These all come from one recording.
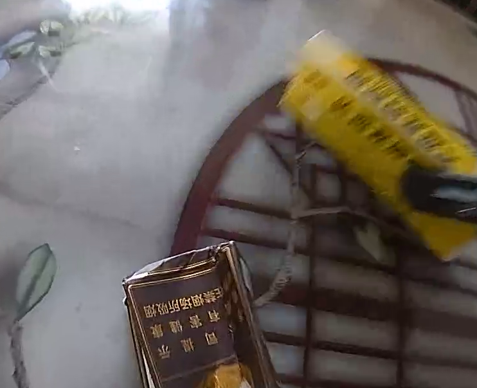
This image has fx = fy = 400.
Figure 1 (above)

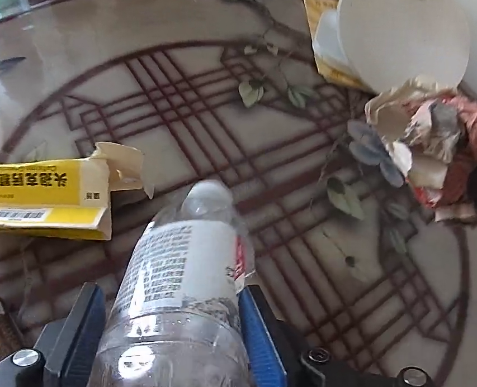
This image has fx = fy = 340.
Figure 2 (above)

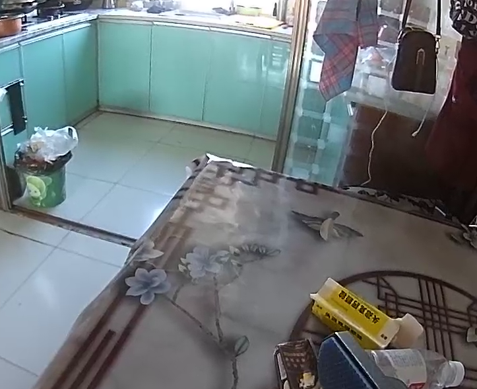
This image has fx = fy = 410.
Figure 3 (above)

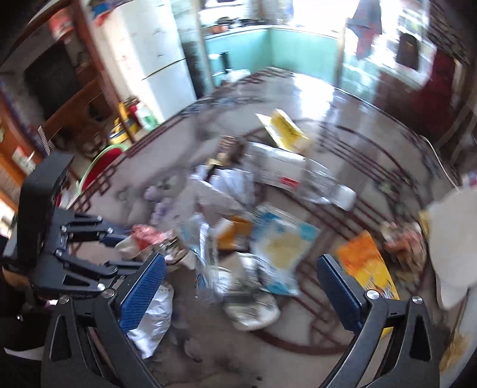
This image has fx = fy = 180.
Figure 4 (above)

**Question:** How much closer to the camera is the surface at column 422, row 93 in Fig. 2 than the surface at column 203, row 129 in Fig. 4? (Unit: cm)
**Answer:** 23.0 cm

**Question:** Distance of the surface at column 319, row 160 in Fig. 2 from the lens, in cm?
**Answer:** About 29.5 cm

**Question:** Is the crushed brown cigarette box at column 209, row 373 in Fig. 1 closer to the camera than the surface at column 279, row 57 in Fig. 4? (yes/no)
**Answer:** Yes

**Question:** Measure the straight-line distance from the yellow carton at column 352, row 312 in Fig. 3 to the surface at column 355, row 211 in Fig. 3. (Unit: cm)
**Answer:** About 30.1 cm

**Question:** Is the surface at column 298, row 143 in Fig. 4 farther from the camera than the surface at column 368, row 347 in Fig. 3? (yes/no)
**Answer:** No

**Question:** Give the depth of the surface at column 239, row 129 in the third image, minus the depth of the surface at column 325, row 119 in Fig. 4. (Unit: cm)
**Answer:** 252.4 cm

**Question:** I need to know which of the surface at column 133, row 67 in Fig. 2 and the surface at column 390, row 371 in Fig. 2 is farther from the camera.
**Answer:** The surface at column 133, row 67 in Fig. 2

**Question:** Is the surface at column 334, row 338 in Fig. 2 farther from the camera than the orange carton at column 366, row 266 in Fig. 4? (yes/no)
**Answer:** Yes

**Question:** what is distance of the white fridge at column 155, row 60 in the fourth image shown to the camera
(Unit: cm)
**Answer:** About 116.7 cm

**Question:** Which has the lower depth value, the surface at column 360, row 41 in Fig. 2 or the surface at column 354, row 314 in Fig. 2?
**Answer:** The surface at column 354, row 314 in Fig. 2

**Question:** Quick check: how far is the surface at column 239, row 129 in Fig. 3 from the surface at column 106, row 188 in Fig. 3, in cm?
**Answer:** About 117.2 cm

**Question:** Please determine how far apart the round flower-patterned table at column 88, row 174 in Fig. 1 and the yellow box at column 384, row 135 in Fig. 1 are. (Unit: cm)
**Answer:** About 13.8 cm

